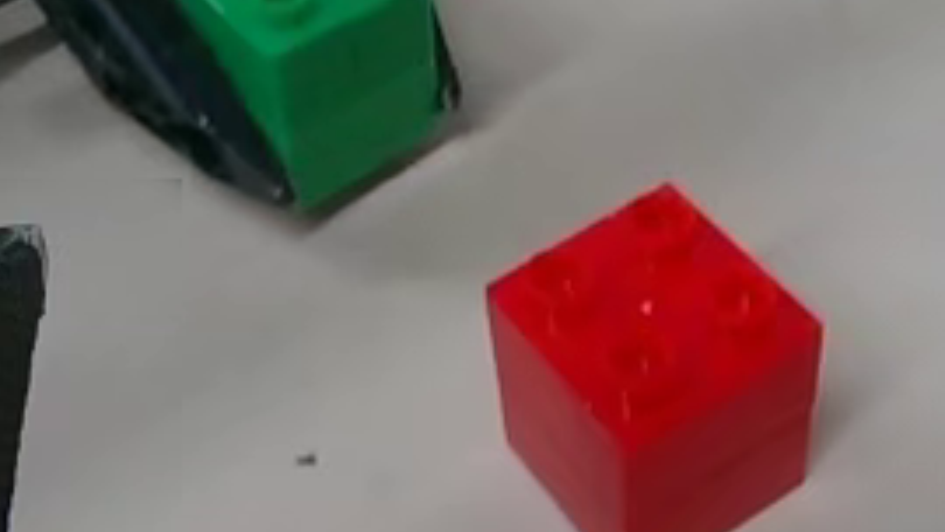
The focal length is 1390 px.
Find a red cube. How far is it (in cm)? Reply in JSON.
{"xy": [659, 358], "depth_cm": 16.6}
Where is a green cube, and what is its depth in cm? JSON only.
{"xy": [309, 1], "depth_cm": 21.1}
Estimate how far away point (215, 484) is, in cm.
19.9
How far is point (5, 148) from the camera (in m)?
0.26
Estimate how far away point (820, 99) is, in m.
0.23
